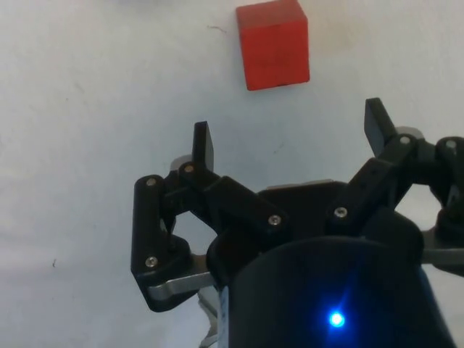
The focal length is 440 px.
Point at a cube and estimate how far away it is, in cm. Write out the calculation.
Pixel: (272, 43)
Edges: (240, 48), (308, 39)
Apparent span = sqrt((308 - 240)**2 + (48 - 39)**2) = 69 px
Physical span ~ 4.9 cm
Depth = focal length * physical span / apparent span = 440 * 4.9 / 69 = 31.2 cm
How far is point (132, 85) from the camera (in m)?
0.39
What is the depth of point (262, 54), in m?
0.32
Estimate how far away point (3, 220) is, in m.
0.48
